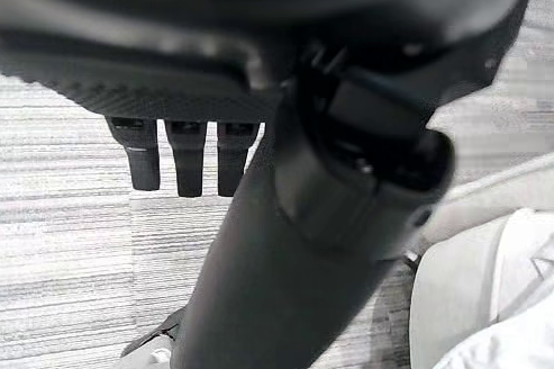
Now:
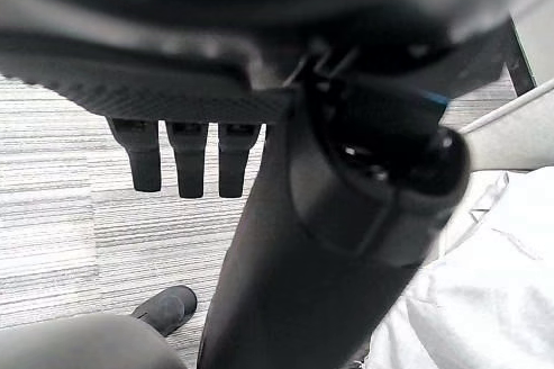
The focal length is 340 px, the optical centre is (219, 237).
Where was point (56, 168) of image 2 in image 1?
[99, 174]
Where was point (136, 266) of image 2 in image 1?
[170, 274]
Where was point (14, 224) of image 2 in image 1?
[56, 229]
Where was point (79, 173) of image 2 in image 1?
[118, 181]
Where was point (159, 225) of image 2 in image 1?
[193, 235]
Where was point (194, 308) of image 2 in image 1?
hidden
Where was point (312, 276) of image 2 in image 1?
on the gripper
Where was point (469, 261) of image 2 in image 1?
[543, 324]
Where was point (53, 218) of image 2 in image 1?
[93, 225]
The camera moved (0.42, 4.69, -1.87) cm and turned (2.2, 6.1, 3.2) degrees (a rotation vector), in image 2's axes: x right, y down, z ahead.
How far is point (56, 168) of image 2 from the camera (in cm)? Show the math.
In image 1: (99, 174)
Lens distortion: small
With the camera's turn undone = (99, 174) rotated by (-2.2, -6.1, -3.2) degrees = (54, 193)
Parallax in y = 193 − 168 = 25 px
Pixels from centre = 193 − 237 = -44 px
Depth = (focal length × move down − pixels from centre × move ahead) ÷ parallax = (340 × 4.69 − (-44) × (-1.87)) ÷ 25 = (1594.6 − 82.28) ÷ 25 = 1512.32 ÷ 25 = 60.5 cm
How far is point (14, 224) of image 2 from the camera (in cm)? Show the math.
In image 1: (56, 229)
Lens distortion: small
With the camera's turn undone = (56, 229) rotated by (-2.2, -6.1, -3.2) degrees = (9, 253)
Parallax in y = 253 − 224 = 29 px
Pixels from centre = 253 − 237 = 16 px
Depth = (focal length × move down − pixels from centre × move ahead) ÷ parallax = (340 × 4.69 − 16 × (-1.87)) ÷ 29 = (1594.6 − (-29.92)) ÷ 29 = 1624.52 ÷ 29 = 56.0 cm
